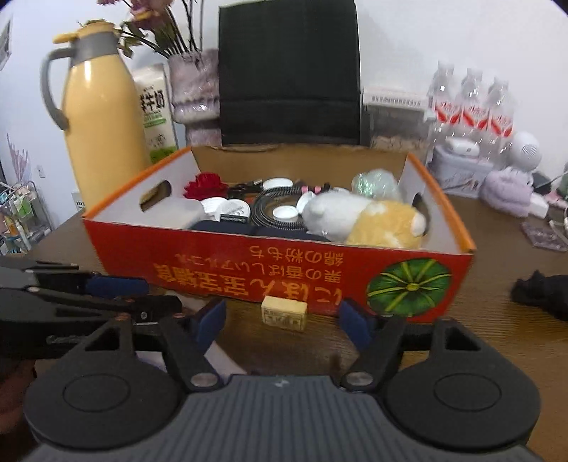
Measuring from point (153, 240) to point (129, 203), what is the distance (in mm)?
114

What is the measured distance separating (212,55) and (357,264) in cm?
46.2

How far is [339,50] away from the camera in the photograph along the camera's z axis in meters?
0.33

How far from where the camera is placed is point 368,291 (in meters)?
0.17

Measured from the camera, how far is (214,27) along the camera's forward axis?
39.0cm

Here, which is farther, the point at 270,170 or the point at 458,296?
the point at 270,170

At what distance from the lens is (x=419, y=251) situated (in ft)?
0.46

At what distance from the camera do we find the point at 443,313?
0.17 meters

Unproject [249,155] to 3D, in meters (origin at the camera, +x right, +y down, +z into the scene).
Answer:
(-0.048, -0.117, 0.364)

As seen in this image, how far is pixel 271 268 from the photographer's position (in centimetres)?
17.2

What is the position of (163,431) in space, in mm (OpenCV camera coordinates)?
(-23, 37, 36)

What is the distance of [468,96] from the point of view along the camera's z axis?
1.138 ft

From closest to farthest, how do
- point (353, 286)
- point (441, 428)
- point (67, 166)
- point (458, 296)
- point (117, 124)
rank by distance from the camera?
1. point (441, 428)
2. point (353, 286)
3. point (458, 296)
4. point (117, 124)
5. point (67, 166)

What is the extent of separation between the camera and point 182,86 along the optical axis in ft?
1.37

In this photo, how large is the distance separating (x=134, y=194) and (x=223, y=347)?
8.00 inches

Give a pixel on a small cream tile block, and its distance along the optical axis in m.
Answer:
(284, 313), 0.175 m

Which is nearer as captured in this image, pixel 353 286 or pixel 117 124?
pixel 353 286

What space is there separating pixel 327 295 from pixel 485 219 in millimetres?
295
